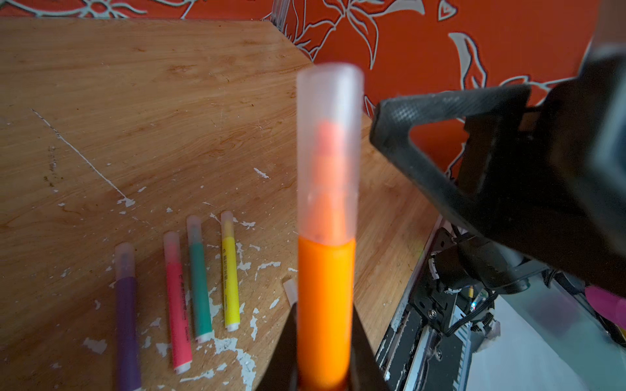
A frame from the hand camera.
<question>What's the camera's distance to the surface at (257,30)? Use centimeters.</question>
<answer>61.9 centimeters.</answer>
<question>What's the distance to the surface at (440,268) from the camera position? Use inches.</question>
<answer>14.9 inches.</answer>
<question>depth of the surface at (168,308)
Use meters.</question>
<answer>0.232 meters.</answer>
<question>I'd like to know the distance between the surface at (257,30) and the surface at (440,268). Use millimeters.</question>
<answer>707 millimeters.</answer>
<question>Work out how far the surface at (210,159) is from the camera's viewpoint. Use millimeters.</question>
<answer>346 millimeters.</answer>
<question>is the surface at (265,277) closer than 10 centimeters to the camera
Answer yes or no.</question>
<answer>No.</answer>
